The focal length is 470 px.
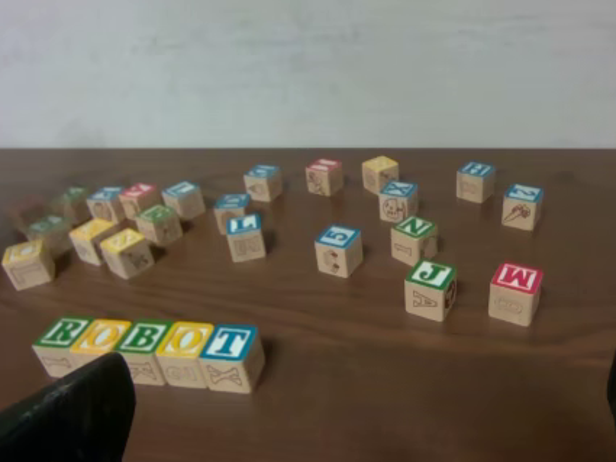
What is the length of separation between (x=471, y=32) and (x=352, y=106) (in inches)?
6.68

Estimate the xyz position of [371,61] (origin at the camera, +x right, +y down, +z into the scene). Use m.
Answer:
(0.079, -0.209, 0.569)

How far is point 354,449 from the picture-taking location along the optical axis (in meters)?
0.265

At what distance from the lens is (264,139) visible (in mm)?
670

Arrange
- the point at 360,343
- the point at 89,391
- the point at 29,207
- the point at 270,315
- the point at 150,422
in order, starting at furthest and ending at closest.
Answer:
the point at 29,207
the point at 270,315
the point at 360,343
the point at 150,422
the point at 89,391

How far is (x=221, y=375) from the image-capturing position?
307 mm

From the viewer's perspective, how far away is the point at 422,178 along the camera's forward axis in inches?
21.09

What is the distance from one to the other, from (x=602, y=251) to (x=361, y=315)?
8.60 inches

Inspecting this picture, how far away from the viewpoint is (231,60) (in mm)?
622

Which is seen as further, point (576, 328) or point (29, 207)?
point (29, 207)

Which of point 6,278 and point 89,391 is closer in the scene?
point 89,391

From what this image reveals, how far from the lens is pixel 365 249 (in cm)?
42.6

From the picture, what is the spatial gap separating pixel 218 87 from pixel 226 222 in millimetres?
282

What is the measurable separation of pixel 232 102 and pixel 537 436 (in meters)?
0.547

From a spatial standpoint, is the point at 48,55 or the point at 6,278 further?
the point at 48,55

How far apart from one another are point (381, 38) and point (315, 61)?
8.9cm

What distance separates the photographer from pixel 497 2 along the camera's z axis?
49.9cm

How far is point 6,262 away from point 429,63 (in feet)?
1.575

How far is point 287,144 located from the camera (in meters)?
0.663

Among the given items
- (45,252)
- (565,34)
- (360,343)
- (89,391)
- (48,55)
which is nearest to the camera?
(89,391)

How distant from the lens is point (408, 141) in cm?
61.0

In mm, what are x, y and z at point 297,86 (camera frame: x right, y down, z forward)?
(-12, -189, 613)

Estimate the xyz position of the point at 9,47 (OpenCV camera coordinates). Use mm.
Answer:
(-422, -263, 711)
